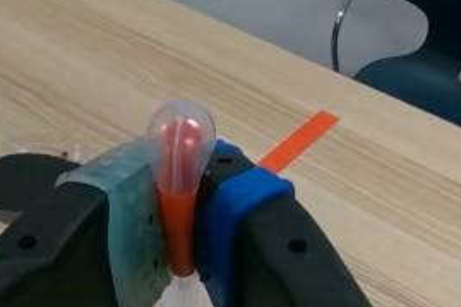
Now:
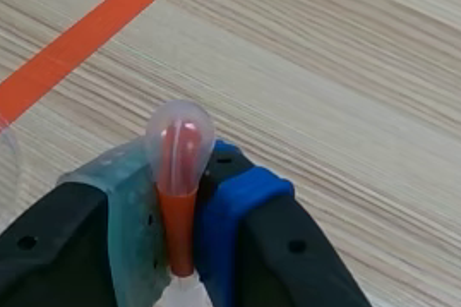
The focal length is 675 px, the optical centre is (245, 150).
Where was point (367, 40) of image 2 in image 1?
[423, 201]
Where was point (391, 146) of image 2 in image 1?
[436, 272]
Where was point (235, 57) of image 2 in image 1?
[335, 209]
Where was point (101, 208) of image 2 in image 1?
on the gripper
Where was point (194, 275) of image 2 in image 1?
on the gripper
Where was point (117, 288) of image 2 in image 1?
on the gripper
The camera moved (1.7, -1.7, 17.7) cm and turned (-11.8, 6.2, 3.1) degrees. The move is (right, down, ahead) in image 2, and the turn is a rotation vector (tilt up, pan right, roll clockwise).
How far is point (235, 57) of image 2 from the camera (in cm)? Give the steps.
Same point in image 1: (335, 209)
Lens distortion: small
Without the rotation = (335, 209) rotated by (11.8, -6.2, -3.1) degrees = (261, 67)
Shift in x = 261 - 235 = 26 px
Pixels from centre = 261 - 245 = 16 px
Depth = (focal length * move right - pixels from centre * move ahead) / shift = (675 * 1.7 - 16 * 17.7) / 26 = (1147.5 - 283.2) / 26 = 864.3 / 26 = 33.2 cm
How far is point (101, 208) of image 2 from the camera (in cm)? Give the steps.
Same point in image 1: it moves with the camera, so can't triangulate
Estimated depth: about 9.9 cm
